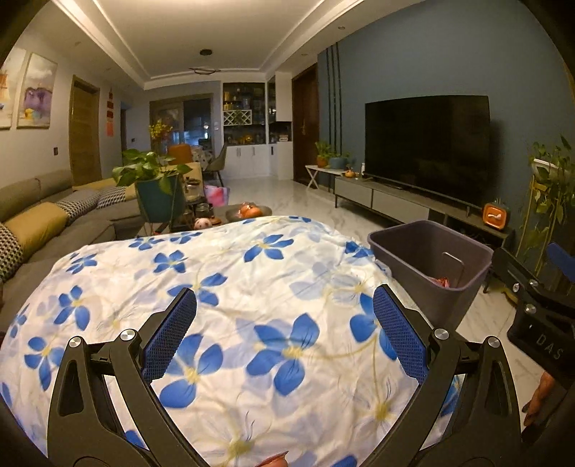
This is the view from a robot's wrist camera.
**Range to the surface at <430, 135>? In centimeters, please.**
141.7 centimeters

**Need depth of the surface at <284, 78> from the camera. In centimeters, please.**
395.4 centimeters

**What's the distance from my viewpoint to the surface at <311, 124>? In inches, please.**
146.1 inches

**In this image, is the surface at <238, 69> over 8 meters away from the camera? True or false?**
false

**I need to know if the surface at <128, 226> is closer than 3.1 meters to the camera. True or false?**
true

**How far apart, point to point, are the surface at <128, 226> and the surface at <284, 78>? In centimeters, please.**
433.6 centimeters

